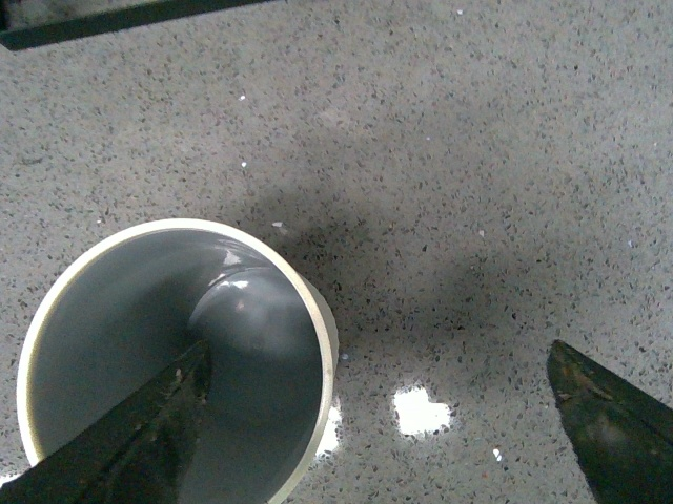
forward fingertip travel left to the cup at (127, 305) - 3.5 centimeters
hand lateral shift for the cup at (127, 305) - 7.7 centimeters to the left
